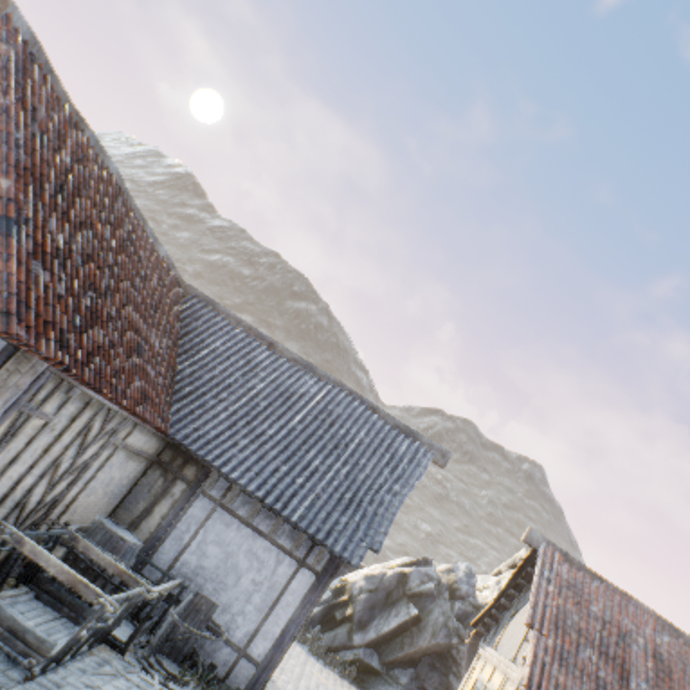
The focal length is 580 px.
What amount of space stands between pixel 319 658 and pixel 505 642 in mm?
7146

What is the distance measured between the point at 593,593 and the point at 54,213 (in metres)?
12.8

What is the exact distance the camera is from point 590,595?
1249 cm

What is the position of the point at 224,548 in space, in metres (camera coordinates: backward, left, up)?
(-11.20, 2.21, -3.87)

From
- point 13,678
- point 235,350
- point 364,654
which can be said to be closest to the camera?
point 13,678

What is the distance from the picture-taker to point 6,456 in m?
7.46

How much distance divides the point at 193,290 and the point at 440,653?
14062 millimetres

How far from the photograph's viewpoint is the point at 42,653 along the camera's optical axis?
7.10m

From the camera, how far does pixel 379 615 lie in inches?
772

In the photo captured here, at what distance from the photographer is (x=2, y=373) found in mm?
6812

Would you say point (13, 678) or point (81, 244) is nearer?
point (13, 678)

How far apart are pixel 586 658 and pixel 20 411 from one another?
1104 cm

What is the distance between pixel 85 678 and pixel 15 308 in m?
4.96

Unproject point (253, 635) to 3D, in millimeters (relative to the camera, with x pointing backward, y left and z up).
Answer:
(-10662, 1590, -5261)

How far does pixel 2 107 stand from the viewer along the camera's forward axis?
22.5 ft

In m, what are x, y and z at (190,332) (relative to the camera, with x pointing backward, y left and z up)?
(-13.55, 3.43, 0.27)

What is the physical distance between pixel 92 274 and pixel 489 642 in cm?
1227

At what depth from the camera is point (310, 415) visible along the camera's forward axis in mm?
12787

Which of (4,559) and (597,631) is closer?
(4,559)

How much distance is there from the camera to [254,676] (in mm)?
10437

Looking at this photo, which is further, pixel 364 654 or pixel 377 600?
pixel 377 600

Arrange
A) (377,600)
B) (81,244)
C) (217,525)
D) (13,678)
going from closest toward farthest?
(13,678), (81,244), (217,525), (377,600)

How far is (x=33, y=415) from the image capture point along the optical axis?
7375 mm
